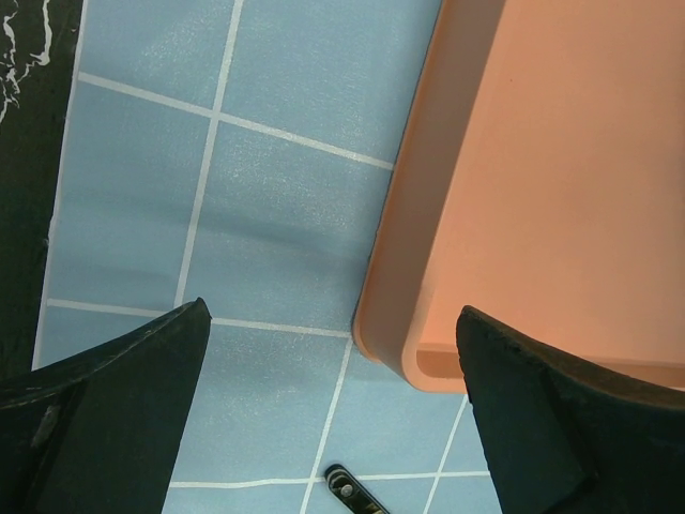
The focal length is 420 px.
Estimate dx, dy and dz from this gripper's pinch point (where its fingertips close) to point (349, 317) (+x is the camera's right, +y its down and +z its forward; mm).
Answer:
(9, 8, 50)

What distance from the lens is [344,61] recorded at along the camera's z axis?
0.17 meters

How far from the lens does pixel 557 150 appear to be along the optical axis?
19.8cm

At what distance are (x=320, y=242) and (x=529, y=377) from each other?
4.32 inches

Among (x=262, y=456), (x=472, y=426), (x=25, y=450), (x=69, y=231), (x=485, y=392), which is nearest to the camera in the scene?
(x=25, y=450)

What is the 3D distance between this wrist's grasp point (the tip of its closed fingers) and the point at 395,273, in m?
0.04

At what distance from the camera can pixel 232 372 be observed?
18.6 cm

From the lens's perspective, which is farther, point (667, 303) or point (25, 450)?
point (667, 303)

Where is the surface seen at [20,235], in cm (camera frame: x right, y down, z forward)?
(-11.0, -0.9, 14.6)

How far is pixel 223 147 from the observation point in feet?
0.53

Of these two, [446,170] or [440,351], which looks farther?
[440,351]

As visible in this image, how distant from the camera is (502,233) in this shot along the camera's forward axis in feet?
0.65

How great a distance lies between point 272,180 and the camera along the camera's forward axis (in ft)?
0.56

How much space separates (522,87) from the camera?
0.600 ft

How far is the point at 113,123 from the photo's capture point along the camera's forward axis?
147mm

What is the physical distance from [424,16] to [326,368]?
163 millimetres

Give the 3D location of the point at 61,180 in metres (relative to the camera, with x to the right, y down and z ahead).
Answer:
(-0.096, -0.028, 0.146)

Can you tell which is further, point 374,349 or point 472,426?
point 472,426

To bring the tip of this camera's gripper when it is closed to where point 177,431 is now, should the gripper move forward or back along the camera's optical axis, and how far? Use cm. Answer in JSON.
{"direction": "back", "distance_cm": 2.7}

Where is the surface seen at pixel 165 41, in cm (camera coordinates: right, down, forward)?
(-6.0, -7.7, 14.6)

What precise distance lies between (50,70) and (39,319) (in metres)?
0.09

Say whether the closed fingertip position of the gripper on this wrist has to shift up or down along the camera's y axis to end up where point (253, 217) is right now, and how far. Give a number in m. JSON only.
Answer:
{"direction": "up", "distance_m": 0.036}

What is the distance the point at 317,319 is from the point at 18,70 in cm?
14.3

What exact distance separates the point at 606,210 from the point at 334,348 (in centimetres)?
15.9

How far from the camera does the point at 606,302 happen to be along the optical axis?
0.771 feet

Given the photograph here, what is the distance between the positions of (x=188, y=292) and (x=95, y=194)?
0.165 ft

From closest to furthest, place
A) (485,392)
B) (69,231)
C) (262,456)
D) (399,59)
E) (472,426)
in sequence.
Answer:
(485,392)
(69,231)
(399,59)
(262,456)
(472,426)
